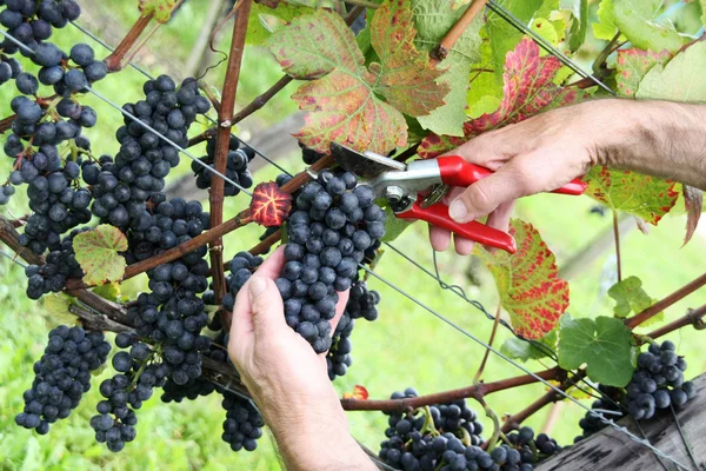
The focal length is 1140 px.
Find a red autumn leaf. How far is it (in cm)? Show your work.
Pixel: (515, 98)
Opposite edges: (425, 158), (560, 64)
Span in the image = √((560 − 425)² + (158 − 64)²) = 165 px
True span ≈ 13.6 cm
Depth = focal length × true span / span in the image = 1140 × 13.6 / 165 = 94.0 cm
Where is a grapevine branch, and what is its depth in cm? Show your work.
Pixel: (447, 396)
Opposite edges: (344, 408), (563, 372)
Span in the image = √((563 − 344)² + (408 − 372)²) = 222 px
True span ≈ 22.2 cm
Depth = focal length × true span / span in the image = 1140 × 22.2 / 222 = 114.0 cm
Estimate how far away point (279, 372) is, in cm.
87.9
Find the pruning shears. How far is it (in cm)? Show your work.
Pixel: (430, 190)
Opposite edges: (333, 157), (583, 192)
Span in the image = √((583 − 333)² + (192 − 157)²) = 252 px
True span ≈ 20.3 cm
Depth = focal length × true span / span in the image = 1140 × 20.3 / 252 = 91.8 cm
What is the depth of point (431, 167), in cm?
91.7
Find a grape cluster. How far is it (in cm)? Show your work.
Pixel: (325, 251)
Opposite edges: (301, 336), (348, 173)
Span in the image = √((348 − 301)² + (336 − 173)²) = 170 px
True span ≈ 12.9 cm
Depth = focal length × true span / span in the image = 1140 × 12.9 / 170 = 86.5 cm
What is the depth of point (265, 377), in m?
0.893
